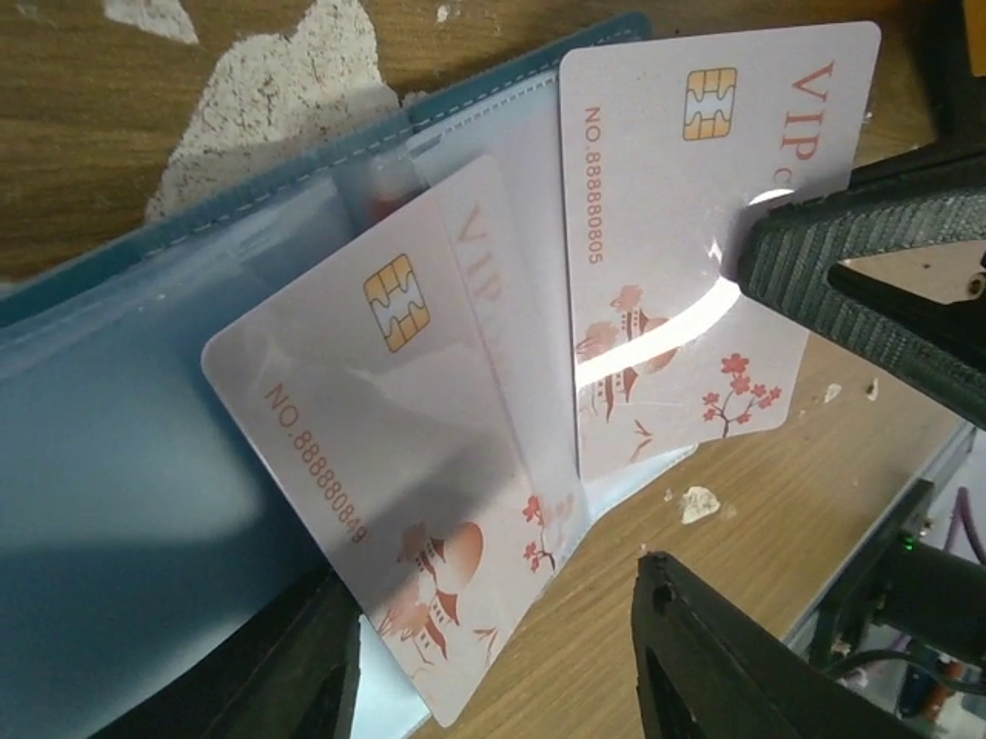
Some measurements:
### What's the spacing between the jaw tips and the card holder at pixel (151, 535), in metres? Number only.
0.050

